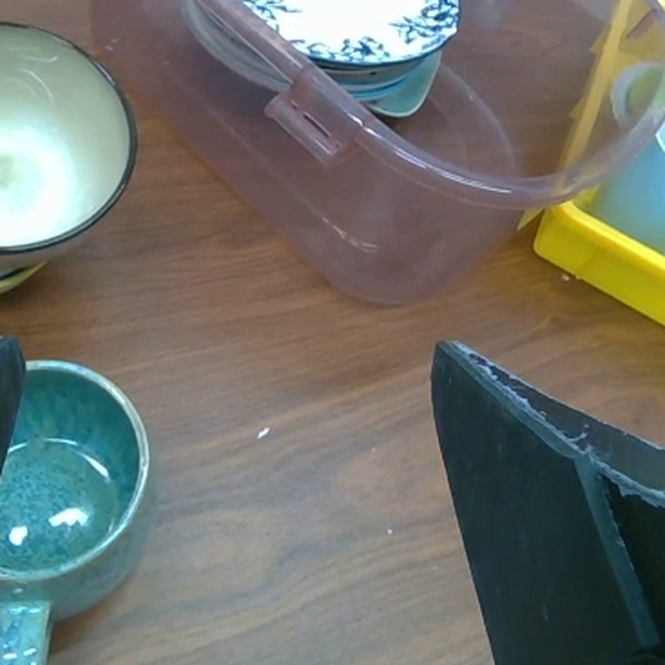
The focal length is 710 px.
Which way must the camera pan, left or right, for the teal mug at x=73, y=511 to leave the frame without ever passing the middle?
right
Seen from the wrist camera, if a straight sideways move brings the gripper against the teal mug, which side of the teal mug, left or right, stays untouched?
left
